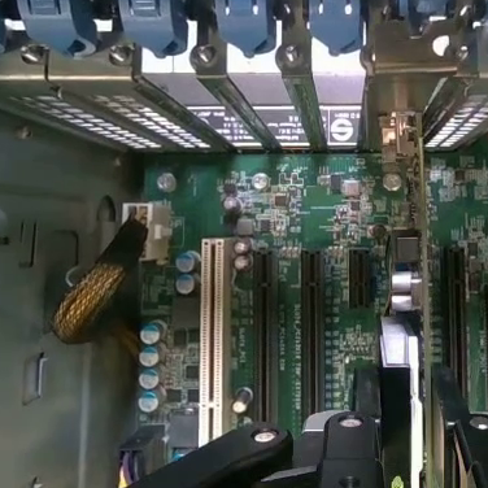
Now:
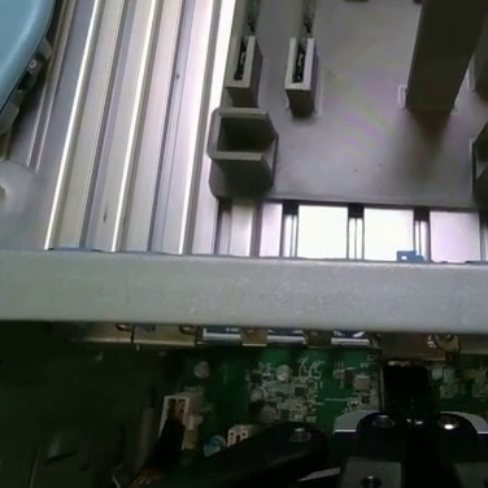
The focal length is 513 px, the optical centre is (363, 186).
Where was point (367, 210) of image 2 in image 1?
hidden
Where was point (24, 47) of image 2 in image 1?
out of view
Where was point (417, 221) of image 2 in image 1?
hidden
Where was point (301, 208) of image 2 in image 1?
hidden
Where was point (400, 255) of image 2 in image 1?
hidden
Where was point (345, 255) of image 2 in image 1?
hidden
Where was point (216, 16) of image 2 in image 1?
out of view
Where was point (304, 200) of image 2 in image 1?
out of view
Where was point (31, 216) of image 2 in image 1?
out of view
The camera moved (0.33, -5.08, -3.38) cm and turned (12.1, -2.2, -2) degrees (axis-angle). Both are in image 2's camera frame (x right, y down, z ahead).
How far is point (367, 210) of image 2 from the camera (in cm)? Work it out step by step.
Match in image 1: hidden, so can't triangulate
Estimated depth: about 30.3 cm
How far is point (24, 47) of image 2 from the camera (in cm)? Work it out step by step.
Match in image 1: out of view, so can't triangulate
Estimated depth: about 29.7 cm
